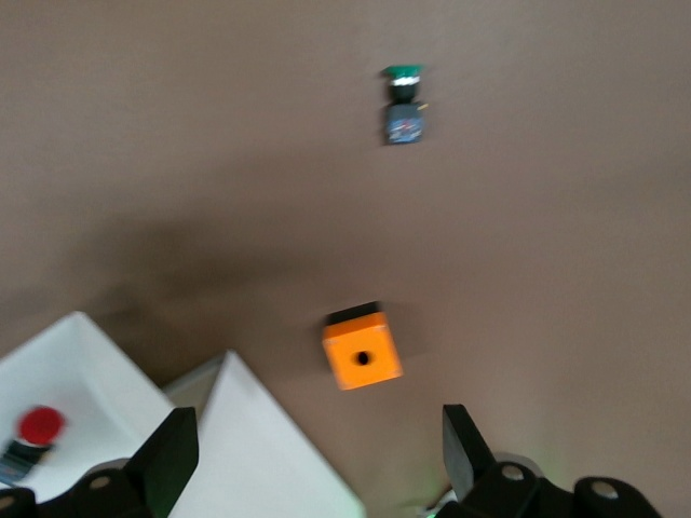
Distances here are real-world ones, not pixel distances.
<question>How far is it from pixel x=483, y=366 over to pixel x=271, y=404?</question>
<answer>30.1 cm</answer>
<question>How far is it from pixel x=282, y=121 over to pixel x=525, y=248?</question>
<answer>33.4 cm</answer>
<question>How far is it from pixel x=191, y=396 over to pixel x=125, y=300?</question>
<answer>15.3 cm</answer>
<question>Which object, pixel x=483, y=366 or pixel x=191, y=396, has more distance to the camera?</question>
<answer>pixel x=483, y=366</answer>
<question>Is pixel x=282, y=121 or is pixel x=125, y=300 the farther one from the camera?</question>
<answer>pixel x=125, y=300</answer>
